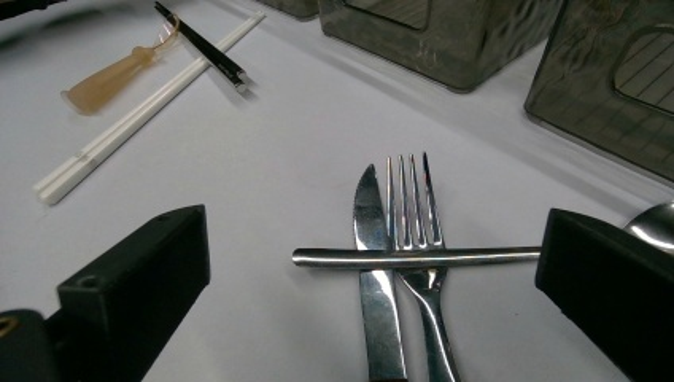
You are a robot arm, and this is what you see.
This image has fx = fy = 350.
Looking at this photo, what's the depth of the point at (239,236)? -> The point at (239,236) sits about 16.8 centimeters away.
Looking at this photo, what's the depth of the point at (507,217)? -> The point at (507,217) sits about 15.8 centimeters away.
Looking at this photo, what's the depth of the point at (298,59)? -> The point at (298,59) sits about 27.2 centimeters away.
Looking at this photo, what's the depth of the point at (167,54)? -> The point at (167,54) sits about 30.7 centimeters away.
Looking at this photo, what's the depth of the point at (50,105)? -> The point at (50,105) sits about 27.1 centimeters away.
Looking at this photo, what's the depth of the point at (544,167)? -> The point at (544,167) sits about 17.5 centimeters away.
